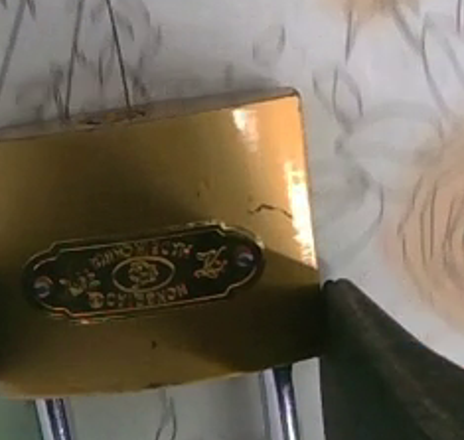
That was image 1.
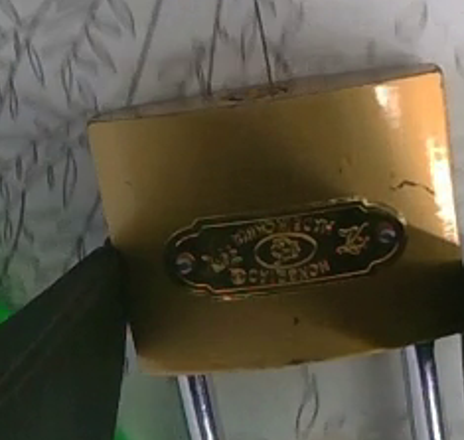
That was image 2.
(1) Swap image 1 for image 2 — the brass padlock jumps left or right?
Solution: right
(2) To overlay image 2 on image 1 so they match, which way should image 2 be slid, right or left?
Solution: left
